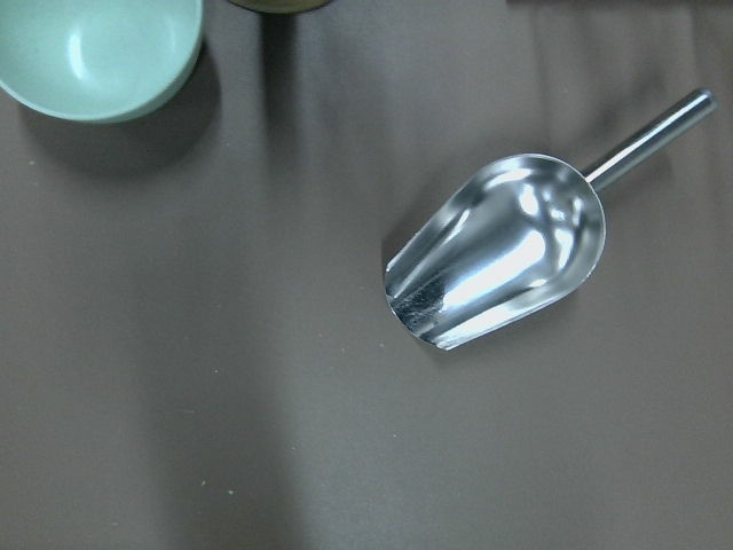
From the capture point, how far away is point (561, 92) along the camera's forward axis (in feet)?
1.226

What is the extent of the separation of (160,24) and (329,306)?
21.9 cm

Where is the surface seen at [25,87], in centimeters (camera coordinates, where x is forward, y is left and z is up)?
(31.4, 20.4, 11.1)

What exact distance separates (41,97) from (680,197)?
42.7cm

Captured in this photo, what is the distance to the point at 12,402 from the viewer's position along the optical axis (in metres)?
0.352

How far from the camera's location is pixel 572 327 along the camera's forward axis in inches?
14.66

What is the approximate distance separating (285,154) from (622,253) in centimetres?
24.6

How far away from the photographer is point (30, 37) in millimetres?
331

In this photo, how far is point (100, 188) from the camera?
0.357 m

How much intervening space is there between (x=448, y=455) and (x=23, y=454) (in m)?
0.286

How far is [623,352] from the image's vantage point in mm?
374

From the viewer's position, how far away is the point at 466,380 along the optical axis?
36.8 centimetres

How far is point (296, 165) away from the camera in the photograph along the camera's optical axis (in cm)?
36.4

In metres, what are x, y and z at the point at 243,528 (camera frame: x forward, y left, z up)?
(0.359, 0.084, -0.173)

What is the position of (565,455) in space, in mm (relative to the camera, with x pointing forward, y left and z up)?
(371, -138, -128)

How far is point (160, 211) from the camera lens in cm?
35.9

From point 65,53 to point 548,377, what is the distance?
390 millimetres

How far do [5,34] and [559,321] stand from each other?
39.9 cm
